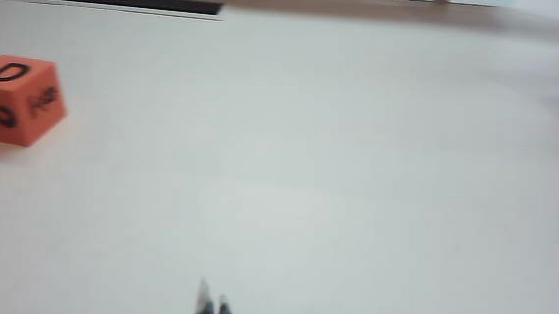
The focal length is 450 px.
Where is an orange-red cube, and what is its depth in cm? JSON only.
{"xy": [14, 99], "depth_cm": 33.4}
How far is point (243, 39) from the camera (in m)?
0.56
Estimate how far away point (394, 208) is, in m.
0.31
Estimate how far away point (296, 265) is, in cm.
27.0
